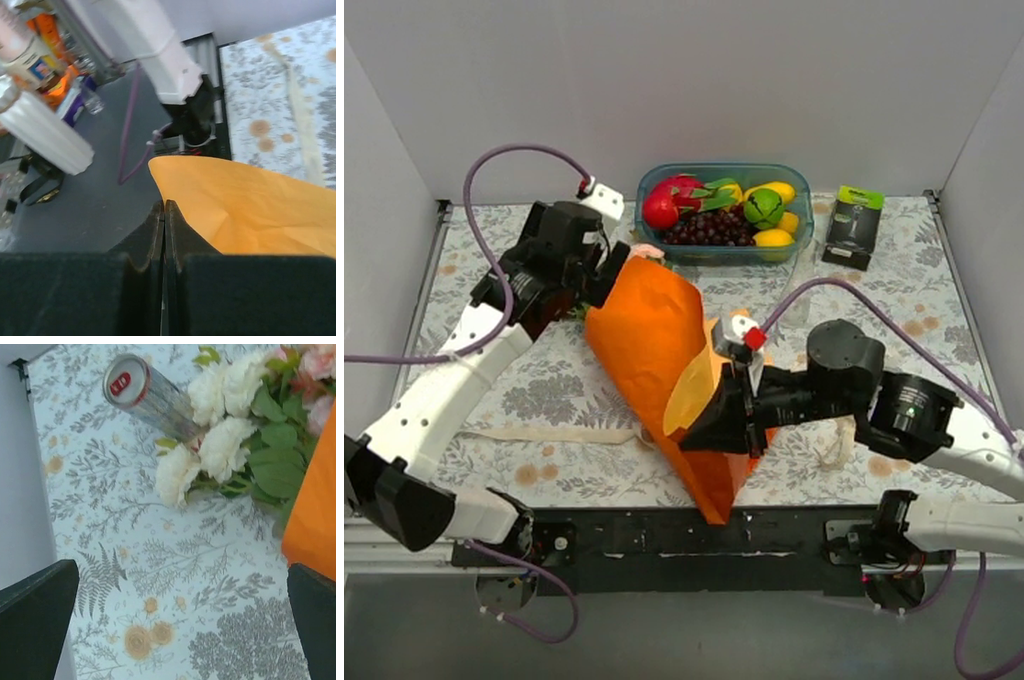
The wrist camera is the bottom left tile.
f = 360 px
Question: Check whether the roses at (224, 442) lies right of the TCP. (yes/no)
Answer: Yes.

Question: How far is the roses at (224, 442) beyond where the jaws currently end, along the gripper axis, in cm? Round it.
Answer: 23cm.

